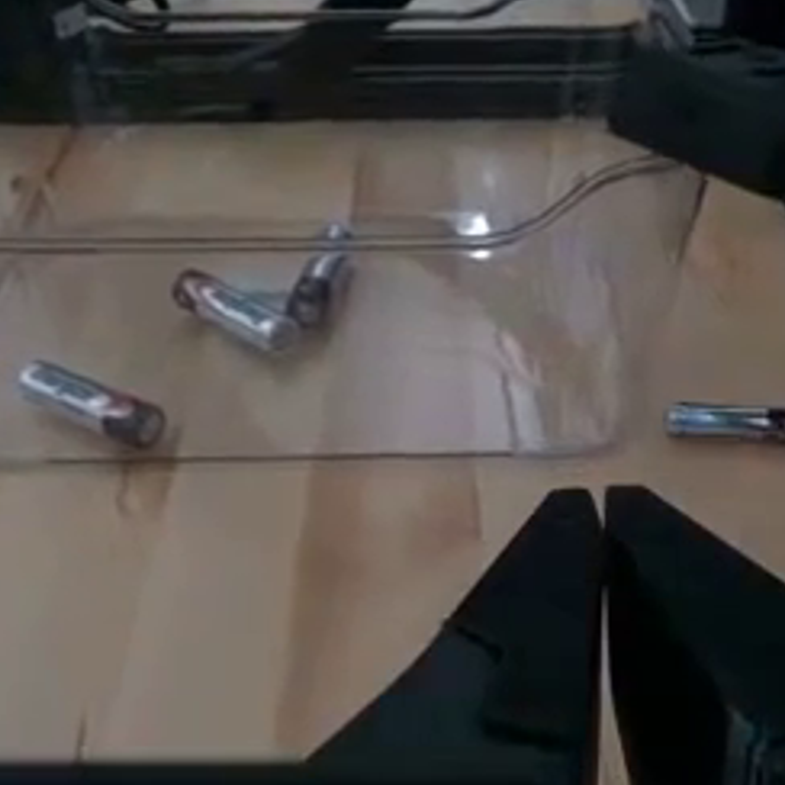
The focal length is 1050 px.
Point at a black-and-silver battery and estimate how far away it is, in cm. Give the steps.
Position in the image: (91, 406)
Edge pixels: (19, 375), (158, 433)
Apparent size = √((158 - 19)² + (433 - 375)²) = 151 px
Actual size ≈ 4.3 cm
Depth = focal length · actual size / apparent size = 1050 · 4.3 / 151 = 29.9 cm
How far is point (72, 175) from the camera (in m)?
0.466
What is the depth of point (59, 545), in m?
0.295
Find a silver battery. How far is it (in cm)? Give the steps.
Position in the image: (220, 304)
Edge pixels: (174, 283), (295, 343)
Apparent size = √((295 - 174)² + (343 - 283)²) = 135 px
Actual size ≈ 3.7 cm
Depth = focal length · actual size / apparent size = 1050 · 3.7 / 135 = 28.8 cm
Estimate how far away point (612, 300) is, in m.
0.282
